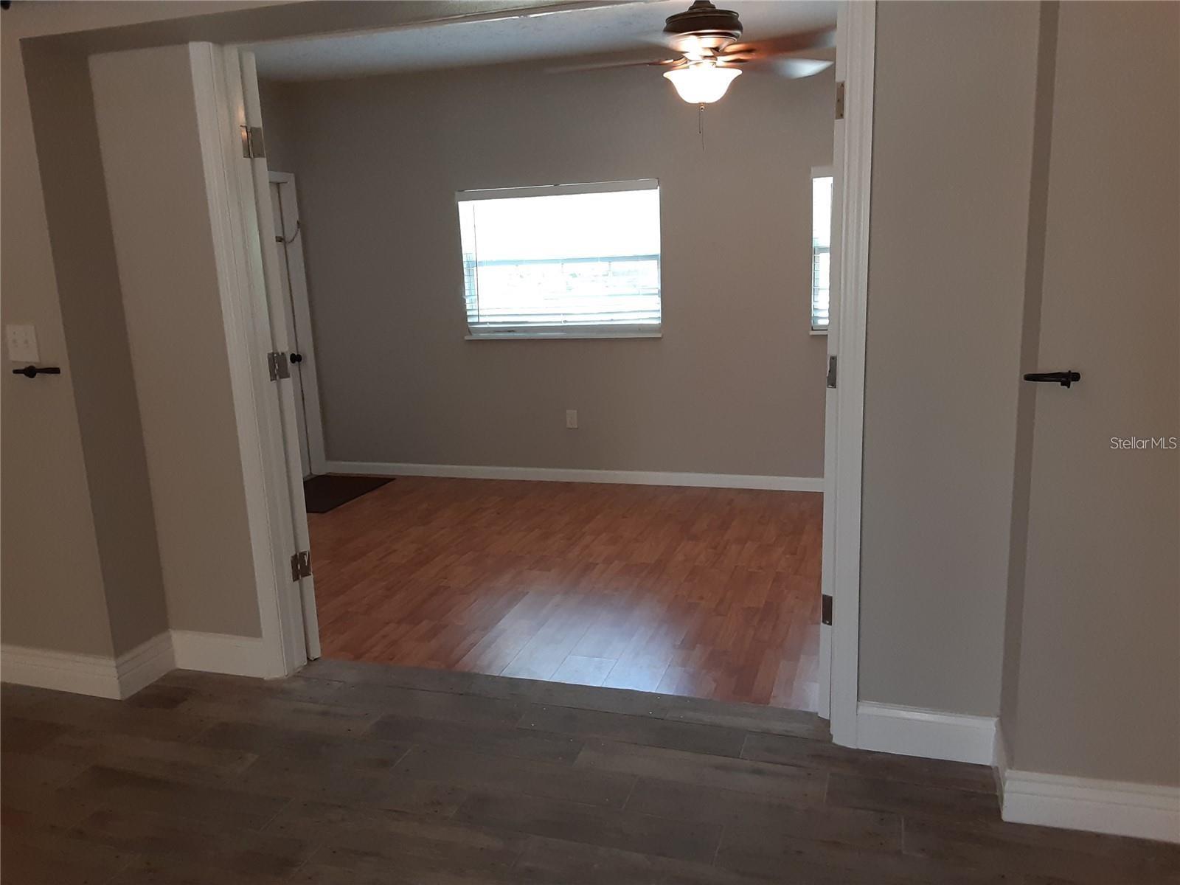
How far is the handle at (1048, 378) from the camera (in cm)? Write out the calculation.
Endpoints: (1023, 379), (1081, 376)
True size ≈ 12.2 cm
Apparent size = √((1081 − 1023)² + (379 − 376)²) = 58 px
Focal length ≈ 920 px
Distance from the camera = focal length × true size ÷ apparent size = 920 × 12.2 ÷ 58 = 193.5 cm
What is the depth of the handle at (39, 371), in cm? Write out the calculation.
Endpoints: (11, 371), (61, 371)
True size ≈ 14.8 cm
Apparent size = 61 − 11 = 50 px
Distance from the camera = focal length × true size ÷ apparent size = 920 × 14.8 ÷ 50 = 272.3 cm
